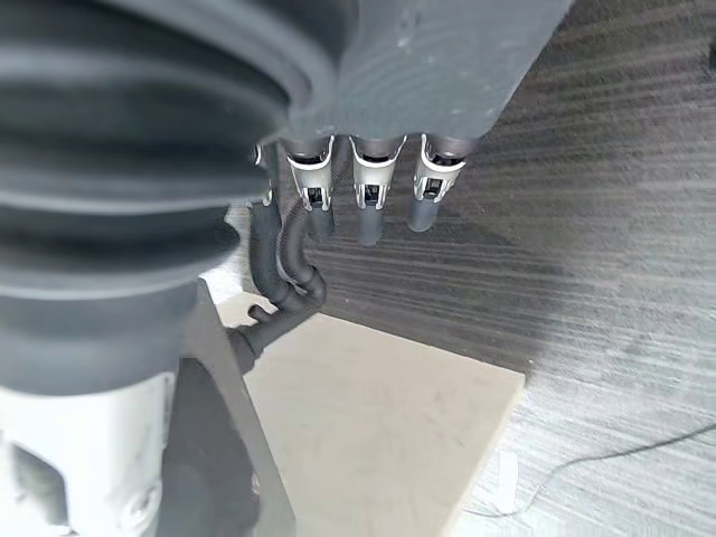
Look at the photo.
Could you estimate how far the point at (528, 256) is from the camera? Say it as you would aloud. Sixty-nine centimetres.
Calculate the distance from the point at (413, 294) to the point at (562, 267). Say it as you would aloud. Thirty-five centimetres.
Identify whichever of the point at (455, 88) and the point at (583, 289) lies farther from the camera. The point at (583, 289).
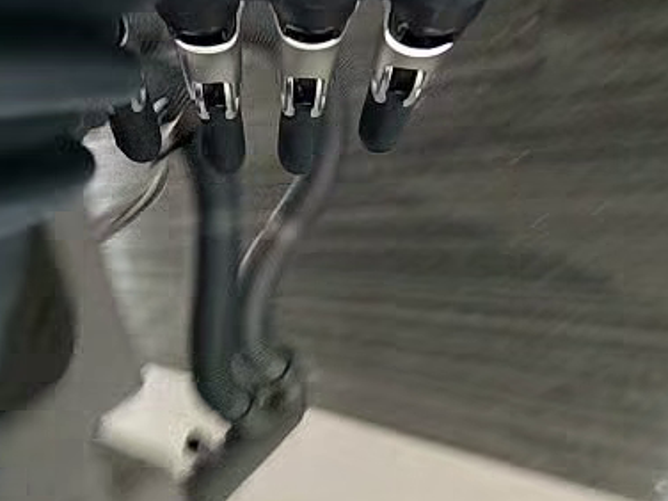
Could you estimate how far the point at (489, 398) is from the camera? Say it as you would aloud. Eighty-seven centimetres.
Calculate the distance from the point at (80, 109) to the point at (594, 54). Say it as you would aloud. Sixty-five centimetres.
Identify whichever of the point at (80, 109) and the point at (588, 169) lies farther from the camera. The point at (588, 169).
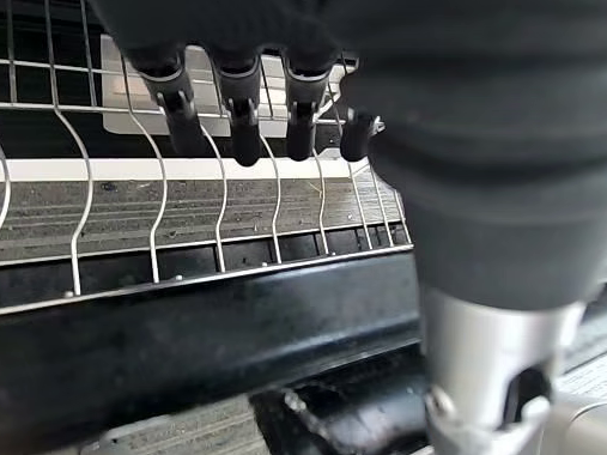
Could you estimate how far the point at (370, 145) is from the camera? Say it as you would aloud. Seven centimetres.
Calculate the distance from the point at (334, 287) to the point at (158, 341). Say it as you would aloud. Eight centimetres.
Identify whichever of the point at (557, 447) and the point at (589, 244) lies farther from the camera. The point at (557, 447).
